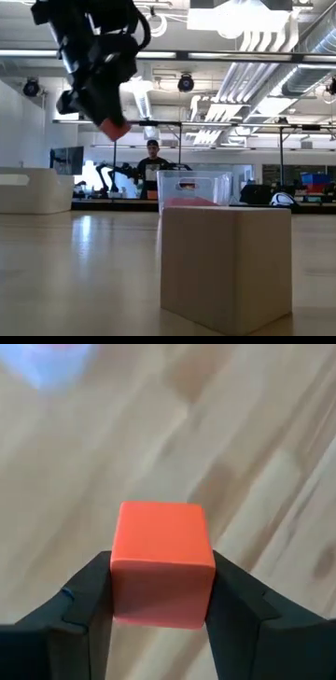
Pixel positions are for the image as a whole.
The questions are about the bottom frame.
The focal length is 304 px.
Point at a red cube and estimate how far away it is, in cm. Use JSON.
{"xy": [162, 562], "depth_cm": 8.6}
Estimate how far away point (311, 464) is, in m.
0.29
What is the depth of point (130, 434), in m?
0.24
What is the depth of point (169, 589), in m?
0.09
